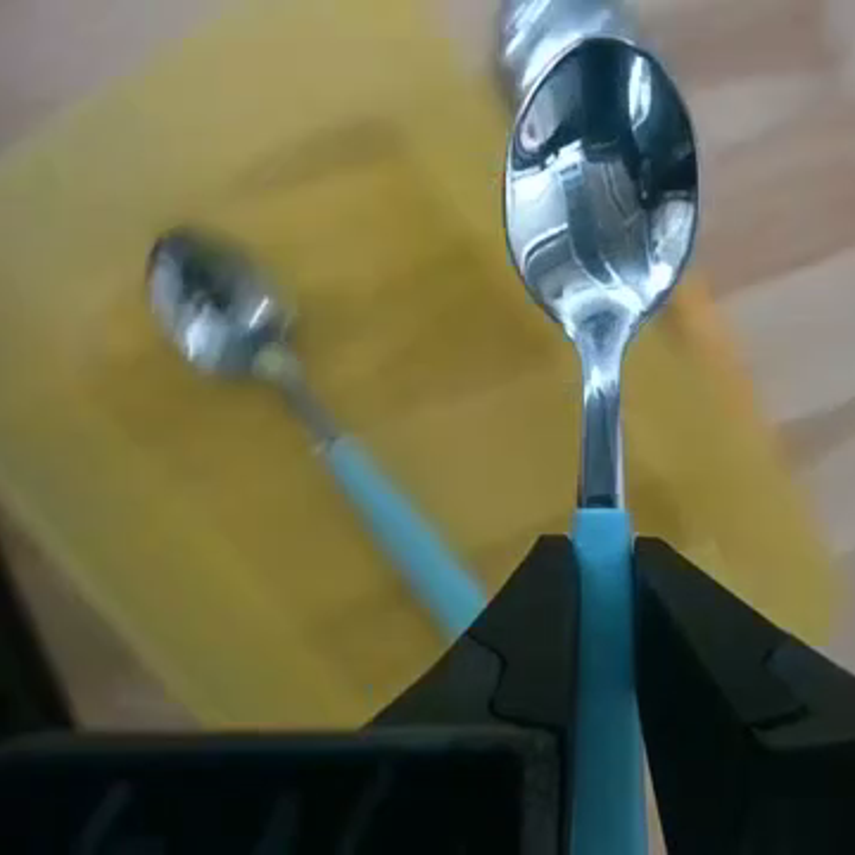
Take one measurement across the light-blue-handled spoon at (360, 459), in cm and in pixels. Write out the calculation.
True span ≈ 12.7 cm
Opposite edges: (158, 244), (477, 583)
Span in pixels = sqrt((477 - 158)^2 + (583 - 244)^2) = 465 px
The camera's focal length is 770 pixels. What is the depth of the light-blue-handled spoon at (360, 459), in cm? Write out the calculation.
Distance = focal length * true span / span in pixels = 770 * 12.7 / 465 = 21.0 cm
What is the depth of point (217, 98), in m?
0.212
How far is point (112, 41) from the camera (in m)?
0.207
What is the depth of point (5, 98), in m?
0.204
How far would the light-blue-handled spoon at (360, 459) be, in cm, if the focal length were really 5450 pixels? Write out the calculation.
Distance = focal length * true span / span in pixels = 5450 * 12.7 / 465 = 148.8 cm
